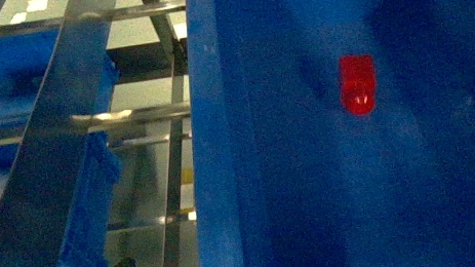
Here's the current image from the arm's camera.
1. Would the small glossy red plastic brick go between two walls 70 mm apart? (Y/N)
Y
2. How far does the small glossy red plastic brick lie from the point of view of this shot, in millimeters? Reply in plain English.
The camera depth at the small glossy red plastic brick is 391 mm.
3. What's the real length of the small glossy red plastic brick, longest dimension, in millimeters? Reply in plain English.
Physically, the small glossy red plastic brick is about 60 mm in length.
